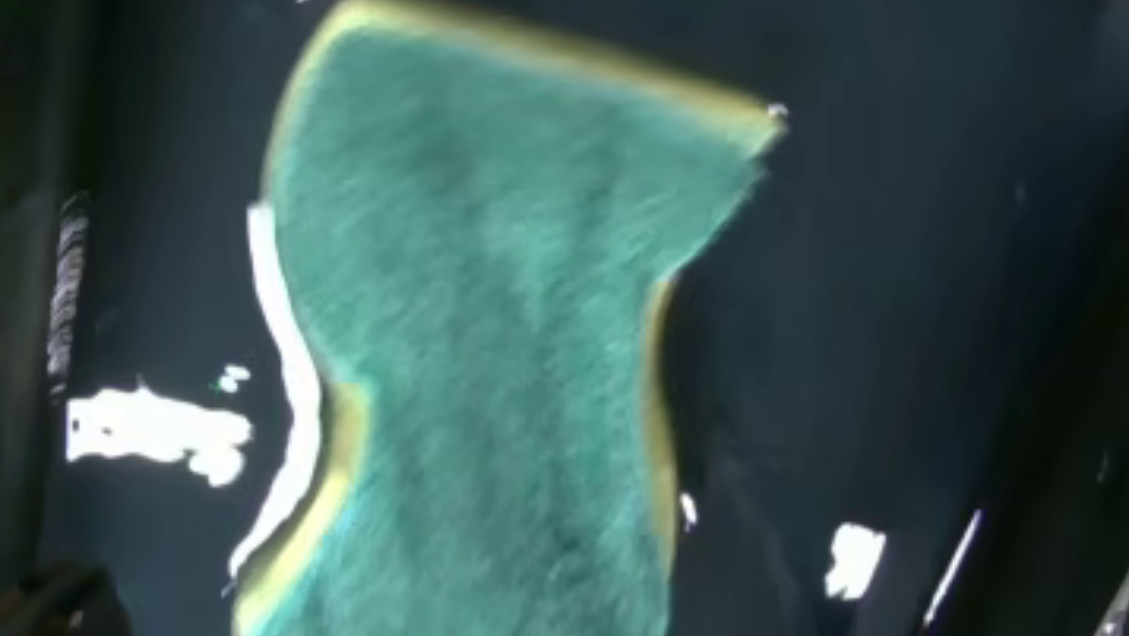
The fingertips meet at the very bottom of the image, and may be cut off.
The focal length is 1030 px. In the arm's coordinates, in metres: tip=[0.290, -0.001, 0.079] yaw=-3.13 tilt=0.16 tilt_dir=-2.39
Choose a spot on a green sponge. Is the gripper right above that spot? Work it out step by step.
Green sponge: at (504, 175)
Where the gripper would land: (573, 340)
Error right in the image ≈ -0.009 m
Error up in the image ≈ 0.025 m
Image right, in the arm's axes = (cos(yaw), sin(yaw)) = (cos(-3.13), sin(-3.13)) = (-1.000, -0.012)
Image up, in the arm's axes = (-sin(yaw), cos(yaw)) = (0.012, -1.000)
Move = error right × image right + error up × image up = -0.009 × (-1.000, -0.012) + 0.025 × (0.012, -1.000) = (0.009, -0.025) m
Target = tip + move = (0.290, -0.001) + (0.009, -0.025) = (0.299, -0.026) m
Distance to move = √(0.009² + (-0.025)²) = 0.027 m
Lined up (within 0.02 m)? 0.027 ≥ 0.02, so no
